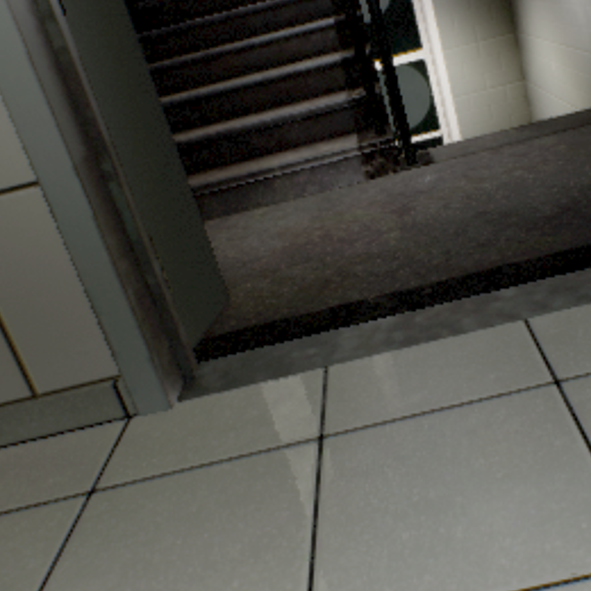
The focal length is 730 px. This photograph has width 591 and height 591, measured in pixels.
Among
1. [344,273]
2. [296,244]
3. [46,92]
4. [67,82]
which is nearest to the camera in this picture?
[46,92]

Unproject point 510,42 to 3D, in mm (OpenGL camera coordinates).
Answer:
(2244, 2643, -7185)

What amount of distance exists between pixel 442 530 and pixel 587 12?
4.52 meters

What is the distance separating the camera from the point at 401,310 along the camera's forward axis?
6.48 ft

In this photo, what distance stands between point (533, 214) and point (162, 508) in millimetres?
1503

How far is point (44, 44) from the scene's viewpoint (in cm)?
163

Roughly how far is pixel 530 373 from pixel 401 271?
77 cm

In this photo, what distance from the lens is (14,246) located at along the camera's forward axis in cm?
175

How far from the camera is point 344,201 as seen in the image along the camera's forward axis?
3125mm

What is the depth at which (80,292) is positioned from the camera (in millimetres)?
1783

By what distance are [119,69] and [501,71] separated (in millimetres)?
6200

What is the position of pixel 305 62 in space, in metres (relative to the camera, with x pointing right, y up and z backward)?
(0.07, 1.25, -3.83)

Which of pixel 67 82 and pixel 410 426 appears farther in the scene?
pixel 67 82

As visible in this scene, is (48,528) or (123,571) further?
(48,528)

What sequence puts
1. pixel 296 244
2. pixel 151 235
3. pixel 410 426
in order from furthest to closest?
pixel 296 244, pixel 151 235, pixel 410 426

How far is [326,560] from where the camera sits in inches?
47.9

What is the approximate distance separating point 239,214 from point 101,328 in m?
1.69

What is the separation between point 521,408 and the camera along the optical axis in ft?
4.63

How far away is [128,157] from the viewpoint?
6.43 ft

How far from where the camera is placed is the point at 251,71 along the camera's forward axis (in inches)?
160

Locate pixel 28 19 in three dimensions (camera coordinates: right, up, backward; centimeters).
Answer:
(-55, 58, -158)

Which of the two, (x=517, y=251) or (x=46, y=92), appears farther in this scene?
(x=517, y=251)

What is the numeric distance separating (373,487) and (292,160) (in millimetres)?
2233
